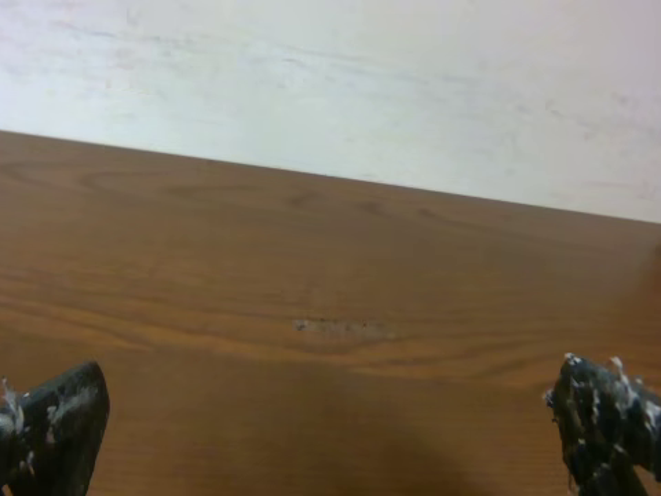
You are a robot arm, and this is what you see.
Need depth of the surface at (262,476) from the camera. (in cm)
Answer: 24.8 centimeters.
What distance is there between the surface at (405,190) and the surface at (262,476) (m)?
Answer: 0.429 meters.
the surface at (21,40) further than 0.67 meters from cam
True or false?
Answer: False.
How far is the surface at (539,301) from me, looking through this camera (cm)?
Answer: 43.7 centimeters.
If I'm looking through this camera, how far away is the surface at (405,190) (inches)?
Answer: 23.6 inches.
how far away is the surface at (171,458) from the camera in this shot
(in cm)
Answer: 24.7 centimeters.
